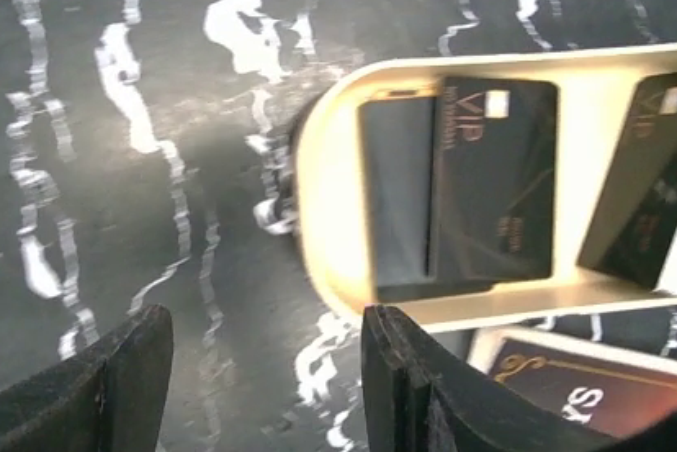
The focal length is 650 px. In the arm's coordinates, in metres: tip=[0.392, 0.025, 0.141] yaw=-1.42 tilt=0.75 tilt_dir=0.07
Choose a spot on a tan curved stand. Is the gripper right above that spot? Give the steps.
Tan curved stand: pixel (596, 81)
Spot straight below the gripper: (250, 244)
Error right in the image ≈ 0.149 m
Error up in the image ≈ 0.070 m
Image right, in the arm's axes = (cos(yaw), sin(yaw)) = (cos(-1.42), sin(-1.42)) = (0.150, -0.989)
Image up, in the arm's axes = (-sin(yaw), cos(yaw)) = (0.989, 0.150)
Move = error right × image right + error up × image up = 0.149 × (0.150, -0.989) + 0.070 × (0.989, 0.150) = (0.092, -0.137) m
New position = tip + move = (0.392, 0.025) + (0.092, -0.137) = (0.484, -0.112) m
Length of the move = √(0.092² + (-0.137)²) = 0.165 m
Lined up (within 0.02 m)? 0.165 ≥ 0.02, so no
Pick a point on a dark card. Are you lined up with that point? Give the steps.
Dark card: pixel (493, 123)
Spot straight below the gripper: (250, 244)
Error right in the image ≈ 0.101 m
Error up in the image ≈ 0.051 m
Image right, in the arm's axes = (cos(yaw), sin(yaw)) = (cos(-1.42), sin(-1.42)) = (0.150, -0.989)
Image up, in the arm's axes = (-sin(yaw), cos(yaw)) = (0.989, 0.150)
Move = error right × image right + error up × image up = 0.101 × (0.150, -0.989) + 0.051 × (0.989, 0.150) = (0.066, -0.092) m
New position = tip + move = (0.392, 0.025) + (0.066, -0.092) = (0.458, -0.067) m
Length of the move = √(0.066² + (-0.092)²) = 0.113 m
Lined up (within 0.02 m)? 0.113 ≥ 0.02, so no
